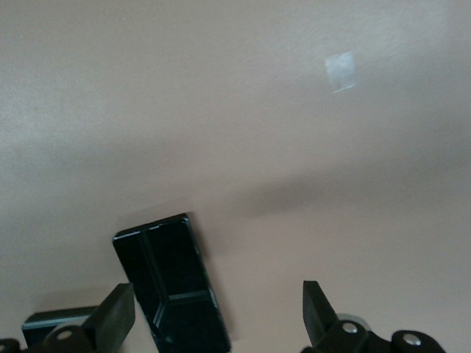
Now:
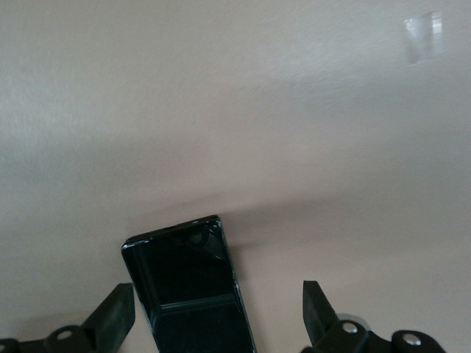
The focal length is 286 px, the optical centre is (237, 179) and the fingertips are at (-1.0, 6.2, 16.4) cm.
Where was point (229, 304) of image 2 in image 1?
[205, 300]
